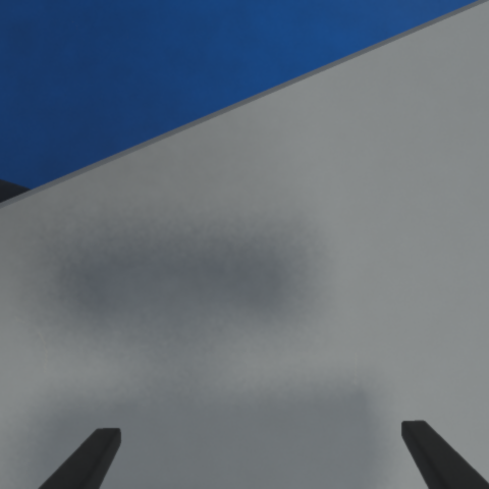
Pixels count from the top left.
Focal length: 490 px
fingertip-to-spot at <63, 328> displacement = 6.2 centimetres left; 1.5 centimetres up; 3.8 centimetres forward.
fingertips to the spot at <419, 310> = 8.1 centimetres.
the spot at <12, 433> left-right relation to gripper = Left.
